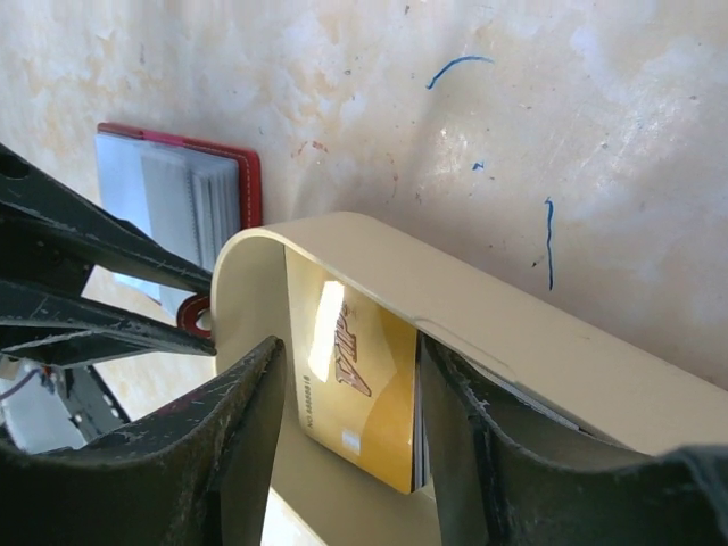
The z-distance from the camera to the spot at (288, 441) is 18.8 centimetres.
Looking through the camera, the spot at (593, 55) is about 11.0 centimetres away.
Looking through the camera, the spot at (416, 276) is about 12.2 centimetres away.
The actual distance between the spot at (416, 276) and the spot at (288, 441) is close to 10.1 centimetres.
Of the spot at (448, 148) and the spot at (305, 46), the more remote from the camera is the spot at (305, 46).
